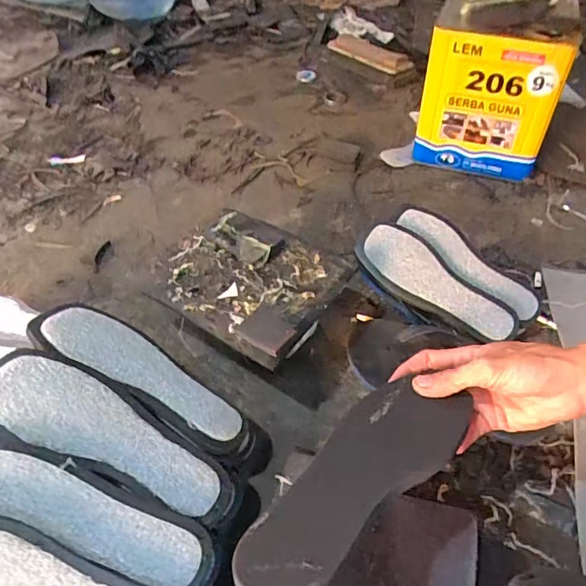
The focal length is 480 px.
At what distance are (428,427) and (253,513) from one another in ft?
0.75

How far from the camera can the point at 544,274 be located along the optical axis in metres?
0.74

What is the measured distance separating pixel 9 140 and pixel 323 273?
0.76 m

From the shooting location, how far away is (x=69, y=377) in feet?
1.54

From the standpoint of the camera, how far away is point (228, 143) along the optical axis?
0.97m

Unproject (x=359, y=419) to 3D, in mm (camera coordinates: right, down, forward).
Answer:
(57, 108, 407)

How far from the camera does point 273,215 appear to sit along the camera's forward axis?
0.84 metres

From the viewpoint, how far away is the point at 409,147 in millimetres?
949

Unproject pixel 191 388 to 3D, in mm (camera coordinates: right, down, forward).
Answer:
(-109, 104, 533)

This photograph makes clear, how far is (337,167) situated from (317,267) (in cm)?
41.1

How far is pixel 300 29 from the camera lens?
4.074 feet

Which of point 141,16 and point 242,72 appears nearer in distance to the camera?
point 242,72

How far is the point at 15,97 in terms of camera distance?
109.0 centimetres

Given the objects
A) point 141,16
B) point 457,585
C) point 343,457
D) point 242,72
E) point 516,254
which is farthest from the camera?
point 141,16

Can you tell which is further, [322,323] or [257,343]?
[322,323]

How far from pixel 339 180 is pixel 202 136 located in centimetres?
29.2

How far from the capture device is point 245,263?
61.4 cm

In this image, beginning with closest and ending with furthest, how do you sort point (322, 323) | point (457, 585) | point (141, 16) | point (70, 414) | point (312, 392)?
point (457, 585) → point (70, 414) → point (312, 392) → point (322, 323) → point (141, 16)

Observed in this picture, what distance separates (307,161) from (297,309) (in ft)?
1.57

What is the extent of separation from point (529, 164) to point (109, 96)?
903mm

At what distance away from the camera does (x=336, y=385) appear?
0.62m

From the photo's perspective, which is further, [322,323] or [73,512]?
[322,323]

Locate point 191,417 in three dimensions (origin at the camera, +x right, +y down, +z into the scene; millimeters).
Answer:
(-105, 129, 507)
